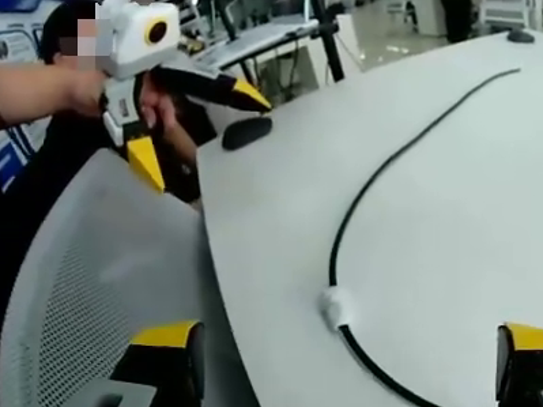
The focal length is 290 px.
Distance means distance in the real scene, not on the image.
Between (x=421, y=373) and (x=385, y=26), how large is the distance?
514.6 centimetres

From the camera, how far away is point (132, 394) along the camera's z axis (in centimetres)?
16.8

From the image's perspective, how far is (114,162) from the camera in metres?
0.33

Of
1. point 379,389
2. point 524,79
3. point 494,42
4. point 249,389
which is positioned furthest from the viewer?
point 494,42

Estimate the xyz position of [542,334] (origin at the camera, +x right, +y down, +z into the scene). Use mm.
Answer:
(88, 48, 58)

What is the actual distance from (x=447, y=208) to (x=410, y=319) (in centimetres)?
12.2

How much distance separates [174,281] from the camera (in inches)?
11.41

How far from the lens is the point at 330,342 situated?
0.20m

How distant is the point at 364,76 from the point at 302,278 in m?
0.51

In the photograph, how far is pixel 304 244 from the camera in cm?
28.4

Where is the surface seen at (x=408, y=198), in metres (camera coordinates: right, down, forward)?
(0.140, -0.005, 0.272)

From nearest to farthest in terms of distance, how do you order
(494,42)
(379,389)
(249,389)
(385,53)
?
(379,389) → (249,389) → (494,42) → (385,53)

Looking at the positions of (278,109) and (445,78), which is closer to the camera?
(445,78)

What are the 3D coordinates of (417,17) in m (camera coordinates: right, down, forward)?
(1.942, -2.716, 3.112)

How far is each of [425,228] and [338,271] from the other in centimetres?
9.1

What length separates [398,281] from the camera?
0.21 m

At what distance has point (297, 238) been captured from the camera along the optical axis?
29.2 cm

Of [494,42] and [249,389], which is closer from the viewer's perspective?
[249,389]

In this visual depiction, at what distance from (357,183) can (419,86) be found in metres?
0.30

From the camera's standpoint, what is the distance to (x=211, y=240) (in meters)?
0.34

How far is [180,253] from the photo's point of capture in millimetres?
326

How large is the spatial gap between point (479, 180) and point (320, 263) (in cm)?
19.2

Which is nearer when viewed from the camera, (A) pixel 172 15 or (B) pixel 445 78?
(A) pixel 172 15
